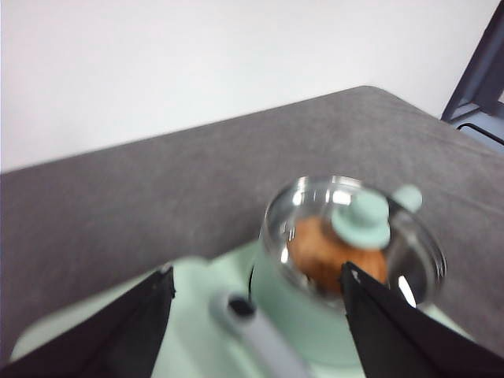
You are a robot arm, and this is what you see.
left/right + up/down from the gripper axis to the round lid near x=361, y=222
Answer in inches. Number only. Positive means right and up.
(3.1, -2.0)
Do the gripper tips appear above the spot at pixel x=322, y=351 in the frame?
yes
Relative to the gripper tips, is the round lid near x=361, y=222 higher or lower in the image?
higher
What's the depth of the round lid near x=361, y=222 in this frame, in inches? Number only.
11.1
